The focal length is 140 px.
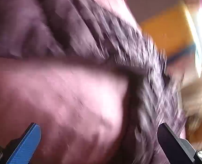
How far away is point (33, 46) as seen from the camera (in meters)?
0.133

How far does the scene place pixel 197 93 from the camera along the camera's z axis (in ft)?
5.807

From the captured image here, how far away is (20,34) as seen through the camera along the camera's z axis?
0.403ft

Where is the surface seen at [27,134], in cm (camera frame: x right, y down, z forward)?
(-5.0, 3.6, 8.6)

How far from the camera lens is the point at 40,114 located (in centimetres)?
12.6

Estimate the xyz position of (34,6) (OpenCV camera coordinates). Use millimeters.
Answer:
(-80, -91, 144)

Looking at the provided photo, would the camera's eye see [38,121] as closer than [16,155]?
No

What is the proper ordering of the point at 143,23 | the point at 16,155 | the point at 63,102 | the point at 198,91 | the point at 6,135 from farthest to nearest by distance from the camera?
the point at 198,91 > the point at 143,23 > the point at 63,102 > the point at 6,135 > the point at 16,155

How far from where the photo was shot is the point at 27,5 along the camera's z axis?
0.135 metres

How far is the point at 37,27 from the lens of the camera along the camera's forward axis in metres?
0.141

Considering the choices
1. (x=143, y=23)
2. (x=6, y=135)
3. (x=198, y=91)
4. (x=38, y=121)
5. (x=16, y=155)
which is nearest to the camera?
(x=16, y=155)

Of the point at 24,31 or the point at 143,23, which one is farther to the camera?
the point at 143,23

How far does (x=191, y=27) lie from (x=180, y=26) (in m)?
0.133

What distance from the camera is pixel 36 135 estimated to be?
0.103 m

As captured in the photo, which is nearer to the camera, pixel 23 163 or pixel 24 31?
pixel 23 163

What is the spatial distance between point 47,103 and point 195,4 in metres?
1.452

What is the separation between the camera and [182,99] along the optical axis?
186.3 centimetres

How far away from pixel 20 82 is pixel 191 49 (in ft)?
4.699

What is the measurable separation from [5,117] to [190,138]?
2.400 meters

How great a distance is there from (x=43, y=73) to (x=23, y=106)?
0.133 ft

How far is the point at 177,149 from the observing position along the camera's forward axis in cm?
8.0

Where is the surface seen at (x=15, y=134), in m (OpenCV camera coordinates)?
(-0.077, 0.047, 0.107)

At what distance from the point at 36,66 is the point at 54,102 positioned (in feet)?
0.135
